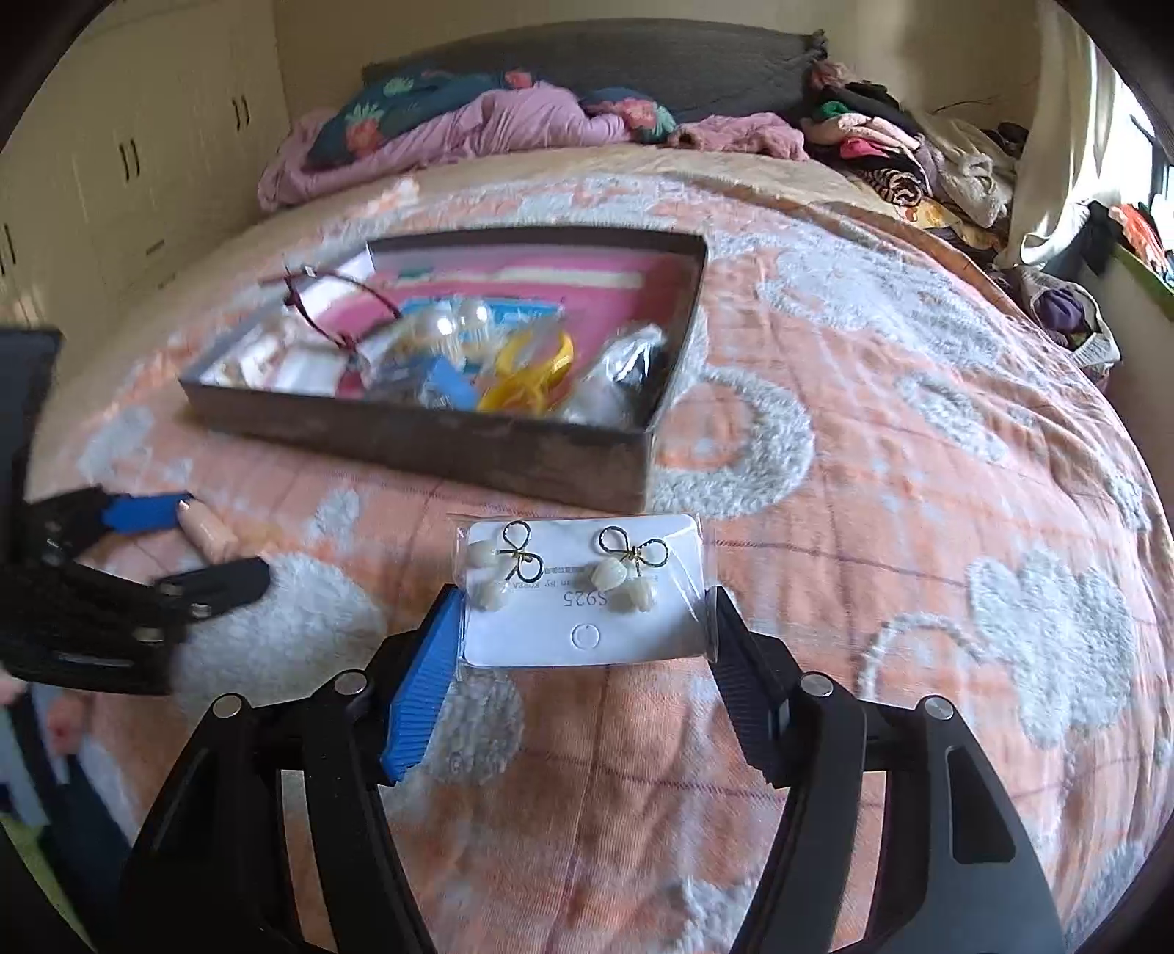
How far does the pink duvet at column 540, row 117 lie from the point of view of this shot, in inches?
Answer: 41.6 in
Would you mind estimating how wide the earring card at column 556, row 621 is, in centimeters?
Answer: 5.1 cm
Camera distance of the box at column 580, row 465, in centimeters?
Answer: 14.8 cm
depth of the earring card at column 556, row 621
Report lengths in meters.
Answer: 0.110 m
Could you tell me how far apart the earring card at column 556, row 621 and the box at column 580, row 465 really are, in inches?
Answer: 2.2 in
